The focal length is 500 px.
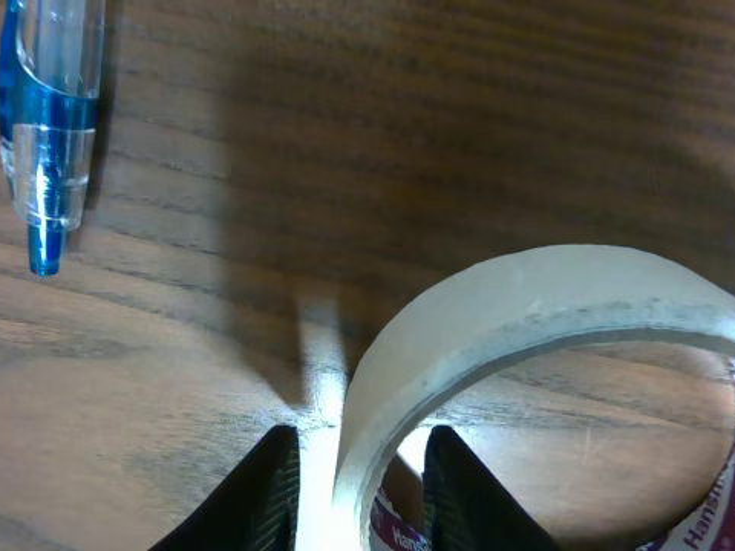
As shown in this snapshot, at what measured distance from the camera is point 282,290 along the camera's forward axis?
0.095 m

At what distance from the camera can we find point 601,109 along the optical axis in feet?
0.271

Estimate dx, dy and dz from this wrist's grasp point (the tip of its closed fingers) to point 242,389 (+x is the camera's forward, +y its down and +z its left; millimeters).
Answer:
(9, -10, 23)

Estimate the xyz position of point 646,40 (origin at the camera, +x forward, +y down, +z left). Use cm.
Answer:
(7.9, -3.7, -4.4)

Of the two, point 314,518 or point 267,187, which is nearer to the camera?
point 267,187

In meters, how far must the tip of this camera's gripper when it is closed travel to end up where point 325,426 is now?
0.013

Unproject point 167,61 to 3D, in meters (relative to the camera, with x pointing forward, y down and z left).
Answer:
(0.081, -0.035, 0.033)

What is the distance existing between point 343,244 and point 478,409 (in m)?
0.045

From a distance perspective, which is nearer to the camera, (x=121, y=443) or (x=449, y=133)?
(x=449, y=133)

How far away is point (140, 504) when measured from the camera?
116 millimetres

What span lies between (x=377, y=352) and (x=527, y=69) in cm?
5.5

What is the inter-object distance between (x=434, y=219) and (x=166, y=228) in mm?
49

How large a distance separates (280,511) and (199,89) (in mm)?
71

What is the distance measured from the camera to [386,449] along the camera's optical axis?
0.076 m

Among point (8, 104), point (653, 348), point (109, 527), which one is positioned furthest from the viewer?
point (109, 527)

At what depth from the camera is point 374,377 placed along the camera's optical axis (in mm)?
88

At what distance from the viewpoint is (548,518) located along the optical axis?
11.5 centimetres

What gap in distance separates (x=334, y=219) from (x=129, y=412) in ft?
0.207

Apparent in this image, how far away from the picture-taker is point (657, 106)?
8.2 centimetres

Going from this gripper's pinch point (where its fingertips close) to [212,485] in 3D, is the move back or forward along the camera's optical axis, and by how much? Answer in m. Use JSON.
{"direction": "forward", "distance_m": 0.019}

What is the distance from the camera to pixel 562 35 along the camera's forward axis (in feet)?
0.258

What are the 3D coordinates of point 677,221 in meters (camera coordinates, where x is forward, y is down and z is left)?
(0.089, -0.010, -0.055)

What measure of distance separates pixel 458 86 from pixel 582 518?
9.9 centimetres

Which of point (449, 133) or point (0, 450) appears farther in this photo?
point (0, 450)

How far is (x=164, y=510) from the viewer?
0.117m

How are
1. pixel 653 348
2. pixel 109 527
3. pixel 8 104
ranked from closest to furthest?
1. pixel 8 104
2. pixel 653 348
3. pixel 109 527

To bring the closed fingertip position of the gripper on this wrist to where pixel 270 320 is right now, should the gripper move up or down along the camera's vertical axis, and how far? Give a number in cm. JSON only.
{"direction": "up", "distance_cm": 2.5}
